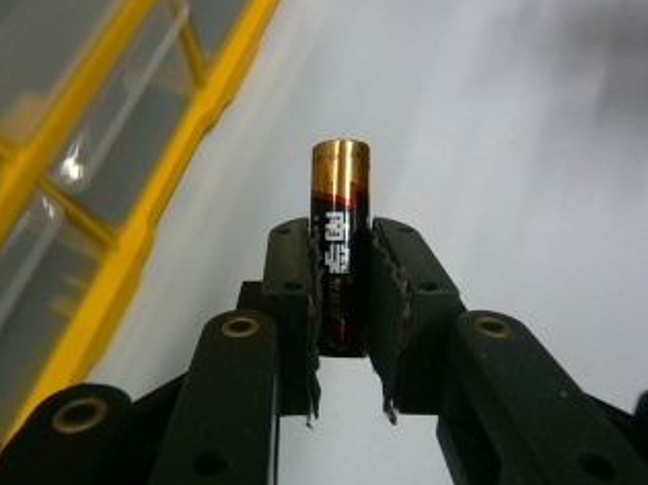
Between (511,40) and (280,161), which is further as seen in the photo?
(511,40)

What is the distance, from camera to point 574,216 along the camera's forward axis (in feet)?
0.94

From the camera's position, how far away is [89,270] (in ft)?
0.76

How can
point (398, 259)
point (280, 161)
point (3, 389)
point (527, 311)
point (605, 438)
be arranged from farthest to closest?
point (280, 161)
point (527, 311)
point (3, 389)
point (398, 259)
point (605, 438)

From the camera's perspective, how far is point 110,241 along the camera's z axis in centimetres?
23.5

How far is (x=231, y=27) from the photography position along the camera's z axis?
29.6 centimetres

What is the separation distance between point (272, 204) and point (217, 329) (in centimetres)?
22.0

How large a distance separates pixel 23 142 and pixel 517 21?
0.34 metres

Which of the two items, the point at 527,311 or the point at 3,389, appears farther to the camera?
the point at 527,311

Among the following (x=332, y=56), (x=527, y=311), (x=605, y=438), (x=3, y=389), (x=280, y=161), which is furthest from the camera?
(x=332, y=56)

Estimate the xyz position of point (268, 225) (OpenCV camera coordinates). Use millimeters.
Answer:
(-35, -11, 279)

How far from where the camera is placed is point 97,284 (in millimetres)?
239

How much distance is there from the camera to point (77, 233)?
0.21 metres

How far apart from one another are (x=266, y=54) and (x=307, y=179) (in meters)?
0.11

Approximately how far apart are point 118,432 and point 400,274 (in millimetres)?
53

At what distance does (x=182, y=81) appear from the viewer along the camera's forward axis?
0.26m

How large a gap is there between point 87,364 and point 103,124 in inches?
5.16

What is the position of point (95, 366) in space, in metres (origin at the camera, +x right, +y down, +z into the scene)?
(-0.131, 0.071, 0.246)

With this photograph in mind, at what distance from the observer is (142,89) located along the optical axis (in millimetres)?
205

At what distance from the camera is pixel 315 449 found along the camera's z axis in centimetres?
23.5

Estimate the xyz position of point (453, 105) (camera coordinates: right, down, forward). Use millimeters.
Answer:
(89, -95, 315)

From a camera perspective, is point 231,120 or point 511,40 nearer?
point 231,120

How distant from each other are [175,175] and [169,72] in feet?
0.20
